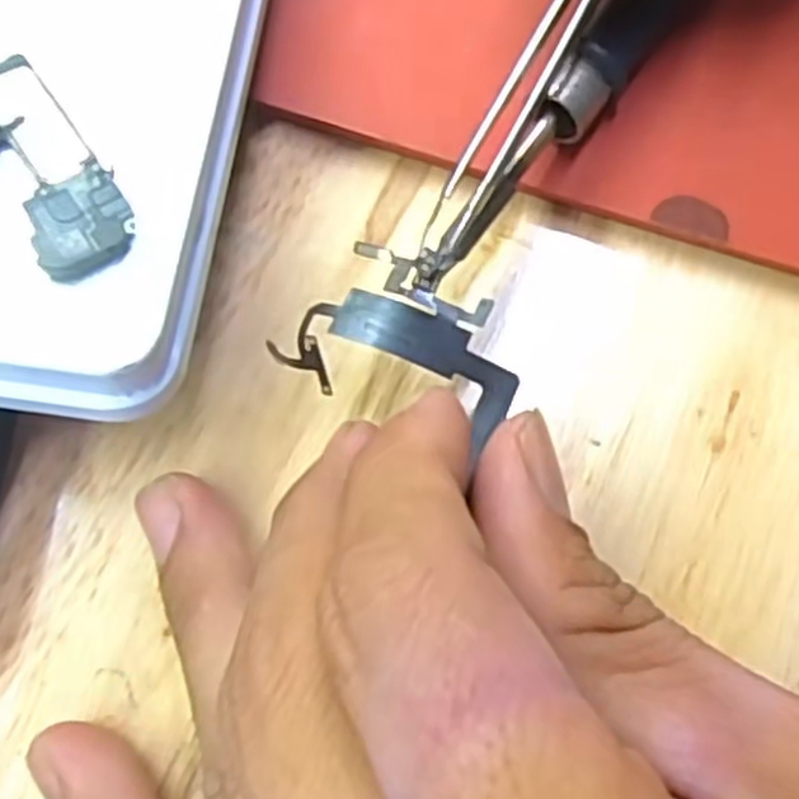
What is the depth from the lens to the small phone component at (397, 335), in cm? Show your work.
Edge pixels: (267, 341), (476, 466)
Physical size across the line of sight ~ 3.8 cm
Size in pixels = sqrt((476 - 267)**2 + (466 - 341)**2) = 244 px
Focal length ~ 900 px
Depth = focal length * physical size / size in pixels = 900 * 3.8 / 244 = 14.0 cm
